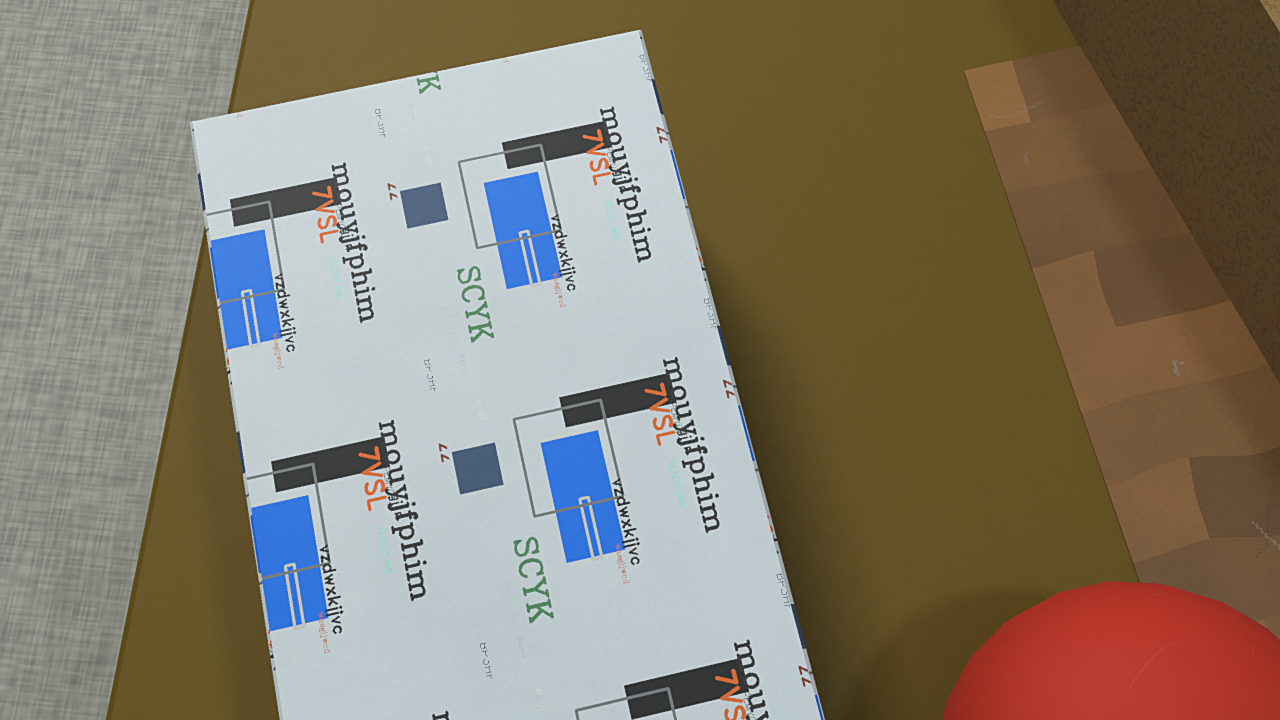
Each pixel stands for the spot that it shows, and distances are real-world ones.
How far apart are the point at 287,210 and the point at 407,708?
10.7 centimetres

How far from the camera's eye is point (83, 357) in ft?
4.49

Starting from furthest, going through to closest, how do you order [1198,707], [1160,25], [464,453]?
[1160,25], [464,453], [1198,707]

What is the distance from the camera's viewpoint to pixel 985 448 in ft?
1.18

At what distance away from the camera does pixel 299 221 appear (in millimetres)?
308

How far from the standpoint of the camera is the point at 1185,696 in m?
0.27

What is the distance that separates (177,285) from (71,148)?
18.7 cm

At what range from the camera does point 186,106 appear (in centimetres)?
145.3

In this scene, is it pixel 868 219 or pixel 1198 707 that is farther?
pixel 868 219

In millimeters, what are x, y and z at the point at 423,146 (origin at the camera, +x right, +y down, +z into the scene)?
(-46, -46, 313)

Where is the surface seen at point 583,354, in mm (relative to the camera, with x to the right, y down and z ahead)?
(-12, -1, 298)

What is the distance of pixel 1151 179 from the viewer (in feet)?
1.26

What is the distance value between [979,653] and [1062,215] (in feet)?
0.43

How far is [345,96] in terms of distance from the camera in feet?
1.04

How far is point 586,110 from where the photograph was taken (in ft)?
1.04

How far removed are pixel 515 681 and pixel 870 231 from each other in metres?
0.16

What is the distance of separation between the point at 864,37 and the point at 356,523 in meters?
0.20

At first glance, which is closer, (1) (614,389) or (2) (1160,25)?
(1) (614,389)

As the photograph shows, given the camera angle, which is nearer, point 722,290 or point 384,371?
point 384,371

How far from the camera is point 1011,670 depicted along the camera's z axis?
0.29m

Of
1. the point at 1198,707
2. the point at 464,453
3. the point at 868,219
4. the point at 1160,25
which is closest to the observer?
the point at 1198,707

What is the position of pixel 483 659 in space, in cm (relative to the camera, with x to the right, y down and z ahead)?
(-3.0, 5.7, 27.9)

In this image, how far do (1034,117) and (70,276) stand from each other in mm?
1198
